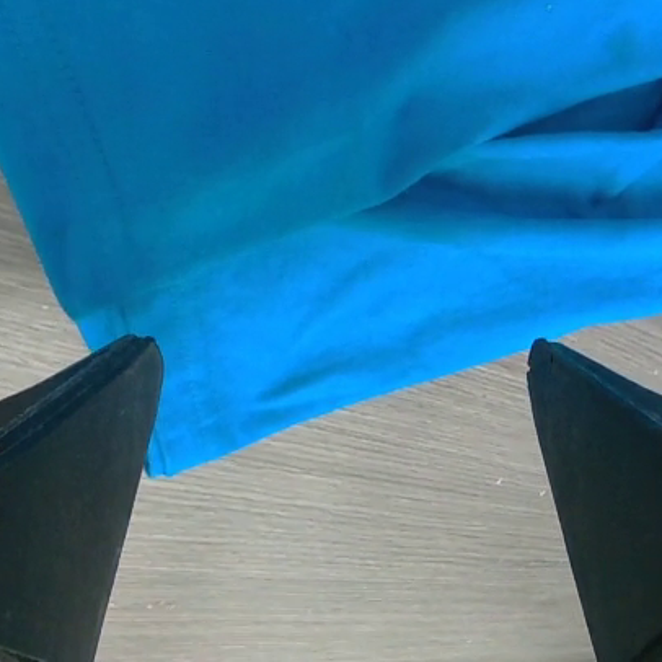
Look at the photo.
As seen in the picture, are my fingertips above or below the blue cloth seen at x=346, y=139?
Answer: The fingertips appear below the blue cloth seen at x=346, y=139 in the picture.
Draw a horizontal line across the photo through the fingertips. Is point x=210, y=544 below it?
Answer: Yes.
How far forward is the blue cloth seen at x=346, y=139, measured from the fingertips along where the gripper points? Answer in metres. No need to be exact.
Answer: Counting only the direction the gripper points, the blue cloth seen at x=346, y=139 is ahead of the jaw tips by 0.05 m.
